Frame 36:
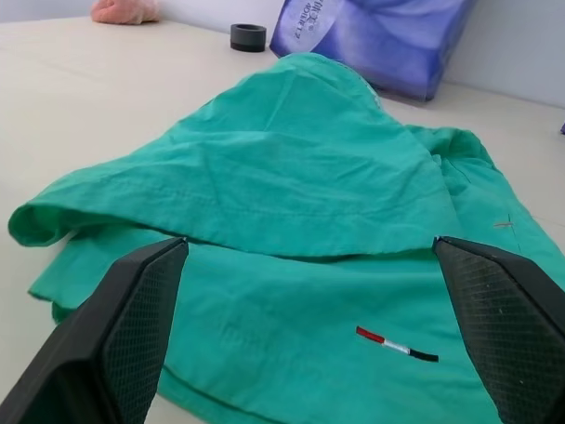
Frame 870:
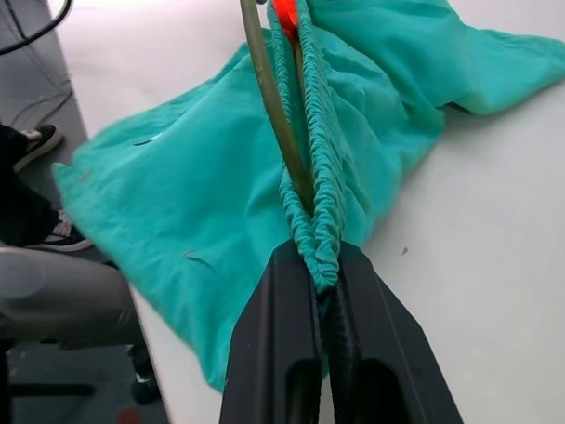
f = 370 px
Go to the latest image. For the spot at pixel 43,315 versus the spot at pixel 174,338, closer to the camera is the spot at pixel 174,338.
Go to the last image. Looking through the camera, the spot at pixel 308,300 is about 67 mm away.
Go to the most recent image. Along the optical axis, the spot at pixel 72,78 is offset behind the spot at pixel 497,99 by 69 mm.
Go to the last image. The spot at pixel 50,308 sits 371 mm from the camera.
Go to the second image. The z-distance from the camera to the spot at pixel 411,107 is 255 mm.
